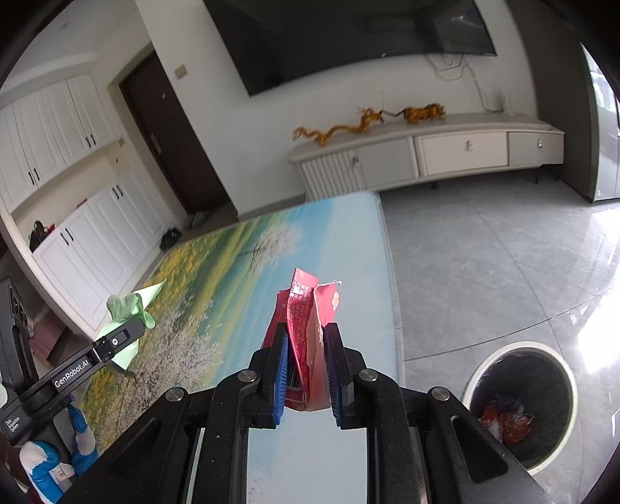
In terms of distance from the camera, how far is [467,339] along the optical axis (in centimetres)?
57.0

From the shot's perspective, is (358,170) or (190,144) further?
(190,144)

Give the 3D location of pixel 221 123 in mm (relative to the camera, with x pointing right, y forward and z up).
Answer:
(-536, 1241, 935)

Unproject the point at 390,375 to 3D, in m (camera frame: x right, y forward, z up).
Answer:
(0.071, 0.179, -0.089)

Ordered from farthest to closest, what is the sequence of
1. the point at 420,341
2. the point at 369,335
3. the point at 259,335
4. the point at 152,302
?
the point at 420,341 → the point at 152,302 → the point at 259,335 → the point at 369,335

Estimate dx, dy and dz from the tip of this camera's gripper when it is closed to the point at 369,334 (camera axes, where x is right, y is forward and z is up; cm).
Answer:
(6.0, 8.9, -2.5)

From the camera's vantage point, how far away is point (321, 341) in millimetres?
109

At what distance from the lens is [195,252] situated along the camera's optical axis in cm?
52.6

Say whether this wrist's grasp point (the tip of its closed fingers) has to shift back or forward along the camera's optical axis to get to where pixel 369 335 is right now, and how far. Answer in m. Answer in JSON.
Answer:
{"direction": "forward", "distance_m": 0.087}

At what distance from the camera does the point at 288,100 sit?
43.65 inches

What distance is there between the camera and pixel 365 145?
39.77 inches

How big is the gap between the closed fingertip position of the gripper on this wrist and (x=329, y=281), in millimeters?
167

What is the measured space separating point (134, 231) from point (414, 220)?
2344 mm

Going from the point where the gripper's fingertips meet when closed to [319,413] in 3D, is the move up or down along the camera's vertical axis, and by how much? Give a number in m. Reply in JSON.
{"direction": "down", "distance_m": 0.086}

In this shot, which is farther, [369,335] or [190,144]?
[190,144]

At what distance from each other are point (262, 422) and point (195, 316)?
320mm

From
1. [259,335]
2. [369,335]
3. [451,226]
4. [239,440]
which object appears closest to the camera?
[239,440]

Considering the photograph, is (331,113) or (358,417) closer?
(358,417)

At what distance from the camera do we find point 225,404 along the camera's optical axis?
0.061 meters

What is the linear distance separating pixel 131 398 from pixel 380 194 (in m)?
1.462

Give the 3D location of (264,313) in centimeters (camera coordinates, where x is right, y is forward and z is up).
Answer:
(-5.1, 29.1, -5.5)

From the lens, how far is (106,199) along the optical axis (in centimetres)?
153.9

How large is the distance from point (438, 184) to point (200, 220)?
2.075 m

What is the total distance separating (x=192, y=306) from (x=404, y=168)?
1.139 m

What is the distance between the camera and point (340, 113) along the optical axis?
112.8 cm

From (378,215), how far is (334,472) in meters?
0.343

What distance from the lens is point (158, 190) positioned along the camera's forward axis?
206.5cm
